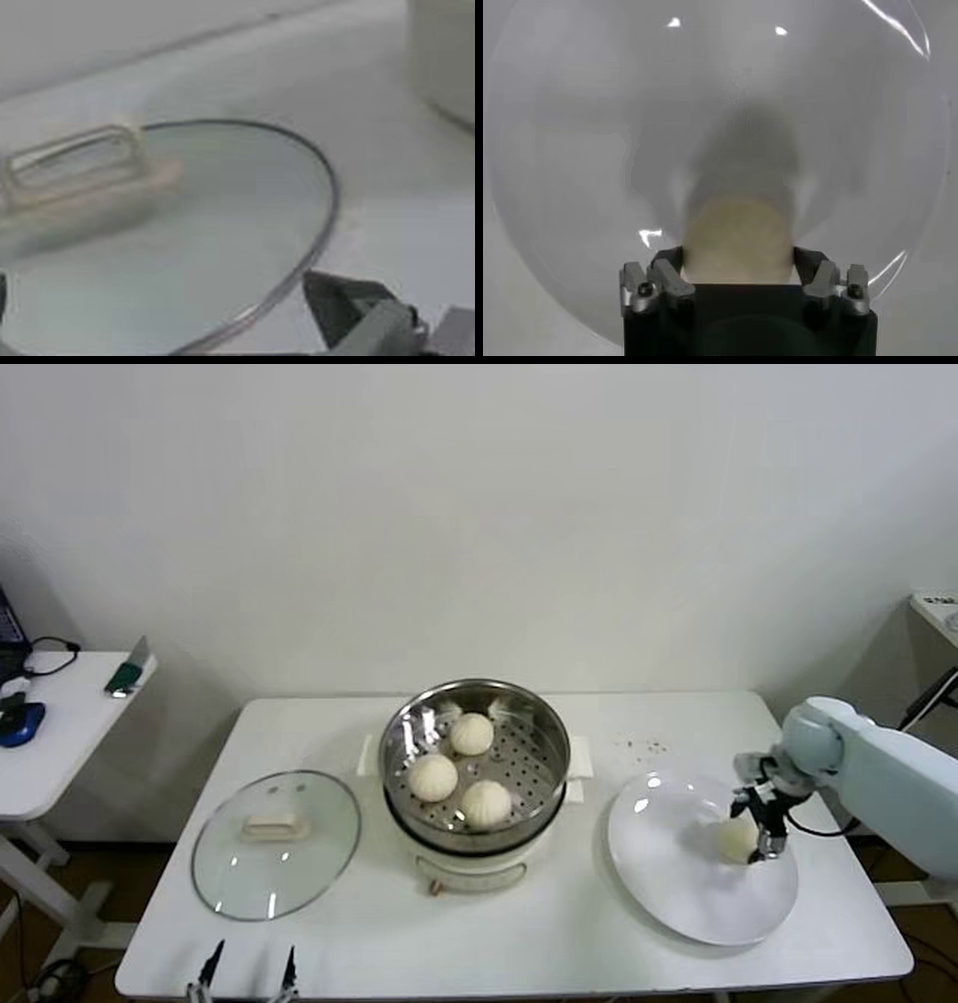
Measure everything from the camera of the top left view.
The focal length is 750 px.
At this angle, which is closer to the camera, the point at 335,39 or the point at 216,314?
the point at 216,314

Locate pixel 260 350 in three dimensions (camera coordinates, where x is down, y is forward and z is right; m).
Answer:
(0.071, 0.323, 0.008)

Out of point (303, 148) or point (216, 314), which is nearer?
point (216, 314)

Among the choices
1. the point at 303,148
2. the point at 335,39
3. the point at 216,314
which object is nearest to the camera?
the point at 216,314

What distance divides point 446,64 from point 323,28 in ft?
0.913

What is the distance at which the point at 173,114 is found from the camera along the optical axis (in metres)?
0.592

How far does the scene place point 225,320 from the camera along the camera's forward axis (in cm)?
34.4

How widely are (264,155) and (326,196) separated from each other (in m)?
0.074

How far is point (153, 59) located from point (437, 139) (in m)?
0.369

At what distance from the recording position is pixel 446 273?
1.118 feet

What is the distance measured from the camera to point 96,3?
2.437 ft

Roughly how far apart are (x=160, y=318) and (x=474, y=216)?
0.154 metres

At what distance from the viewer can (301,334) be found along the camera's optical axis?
326mm

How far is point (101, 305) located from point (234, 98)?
0.255 meters

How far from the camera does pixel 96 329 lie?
1.178ft

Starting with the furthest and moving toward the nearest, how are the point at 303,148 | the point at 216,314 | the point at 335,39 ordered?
1. the point at 335,39
2. the point at 303,148
3. the point at 216,314

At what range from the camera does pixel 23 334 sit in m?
0.368

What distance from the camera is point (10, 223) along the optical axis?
0.435m

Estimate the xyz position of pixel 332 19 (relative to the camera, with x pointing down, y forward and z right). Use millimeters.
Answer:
(-149, 708, 86)

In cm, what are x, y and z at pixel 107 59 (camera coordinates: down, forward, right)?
(-12.4, 76.6, -13.6)

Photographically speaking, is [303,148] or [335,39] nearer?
[303,148]

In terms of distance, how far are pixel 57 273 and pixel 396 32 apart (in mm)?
360

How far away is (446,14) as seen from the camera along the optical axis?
0.411m
